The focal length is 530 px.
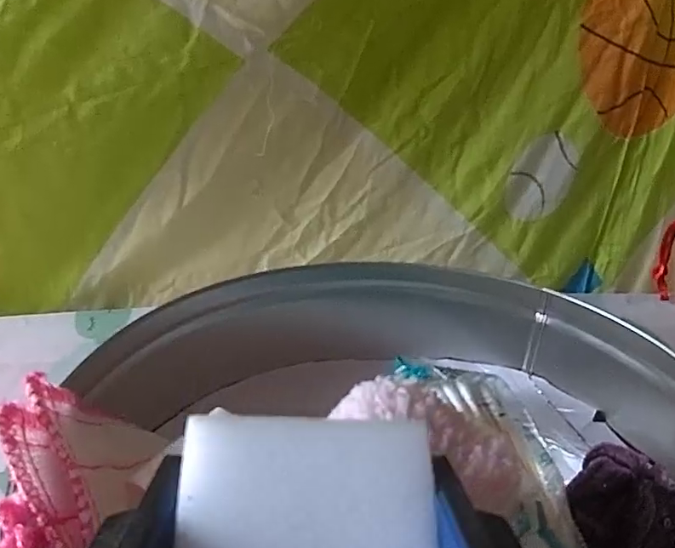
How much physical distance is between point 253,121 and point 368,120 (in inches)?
3.01

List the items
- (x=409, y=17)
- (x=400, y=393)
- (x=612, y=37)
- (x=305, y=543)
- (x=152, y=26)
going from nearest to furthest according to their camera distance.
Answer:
(x=305, y=543)
(x=400, y=393)
(x=152, y=26)
(x=409, y=17)
(x=612, y=37)

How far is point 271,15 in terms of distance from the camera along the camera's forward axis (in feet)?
0.90

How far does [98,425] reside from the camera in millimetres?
156

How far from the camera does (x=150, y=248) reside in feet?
1.11

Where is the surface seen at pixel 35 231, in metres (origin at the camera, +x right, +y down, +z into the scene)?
(-0.197, -0.033, 0.301)

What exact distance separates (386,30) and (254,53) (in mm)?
84

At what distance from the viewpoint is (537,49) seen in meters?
0.33

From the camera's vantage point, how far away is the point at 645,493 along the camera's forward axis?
6.35 inches

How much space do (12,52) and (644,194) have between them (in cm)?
47.1

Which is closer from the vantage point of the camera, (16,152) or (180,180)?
(16,152)

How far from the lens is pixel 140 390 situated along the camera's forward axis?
0.21 m

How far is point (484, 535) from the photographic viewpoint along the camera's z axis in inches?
3.31

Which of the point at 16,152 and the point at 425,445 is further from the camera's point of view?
the point at 16,152

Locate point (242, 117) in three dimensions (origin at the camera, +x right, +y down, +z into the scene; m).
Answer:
(-0.057, -0.098, 0.307)

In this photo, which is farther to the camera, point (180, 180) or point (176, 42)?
point (180, 180)

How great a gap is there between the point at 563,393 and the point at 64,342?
30.7 centimetres

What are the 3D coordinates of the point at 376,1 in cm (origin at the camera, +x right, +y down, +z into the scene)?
(2.6, -16.8, 28.9)

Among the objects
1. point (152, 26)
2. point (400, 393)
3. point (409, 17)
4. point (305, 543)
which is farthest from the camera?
point (409, 17)

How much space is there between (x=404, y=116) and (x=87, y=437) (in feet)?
0.92

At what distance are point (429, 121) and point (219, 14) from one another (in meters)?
0.16

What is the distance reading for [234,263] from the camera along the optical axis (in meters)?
0.36

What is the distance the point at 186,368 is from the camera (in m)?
0.23
